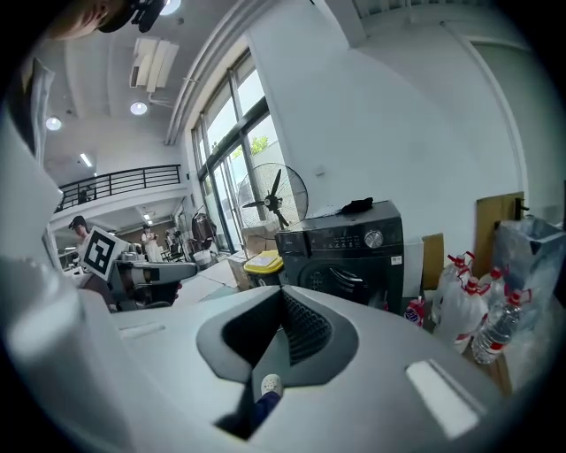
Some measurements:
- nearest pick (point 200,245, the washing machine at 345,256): the washing machine at 345,256
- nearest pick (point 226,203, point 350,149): point 350,149
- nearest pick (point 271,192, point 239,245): point 271,192
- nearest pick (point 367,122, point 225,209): point 367,122
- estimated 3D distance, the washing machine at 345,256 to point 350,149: 1.02m
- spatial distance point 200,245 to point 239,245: 1.39m
